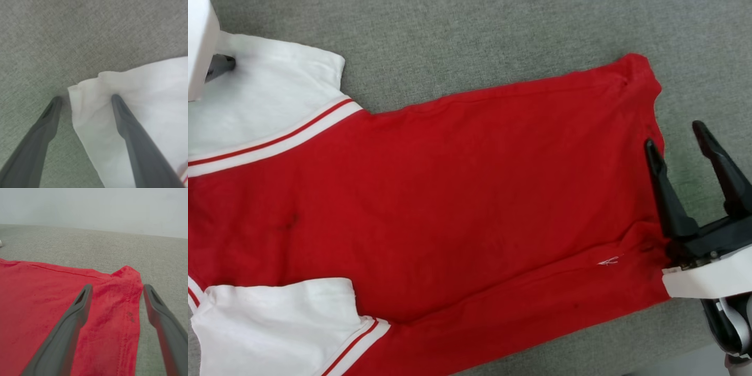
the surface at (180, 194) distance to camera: 0.363 metres
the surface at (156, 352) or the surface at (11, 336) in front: The surface at (156, 352)
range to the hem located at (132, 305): 0.154 metres
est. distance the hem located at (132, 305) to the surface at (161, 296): 0.047 metres
